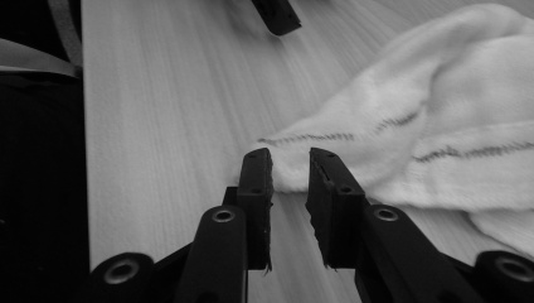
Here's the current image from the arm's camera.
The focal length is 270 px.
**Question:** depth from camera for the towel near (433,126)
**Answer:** 15.5cm

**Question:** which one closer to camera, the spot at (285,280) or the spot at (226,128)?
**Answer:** The spot at (285,280)

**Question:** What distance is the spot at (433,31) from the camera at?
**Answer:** 15.2cm

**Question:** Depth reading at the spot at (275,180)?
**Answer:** 13.2cm

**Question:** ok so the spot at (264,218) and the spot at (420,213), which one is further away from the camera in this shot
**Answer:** The spot at (420,213)

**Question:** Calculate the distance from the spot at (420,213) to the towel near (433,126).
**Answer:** 5.0cm

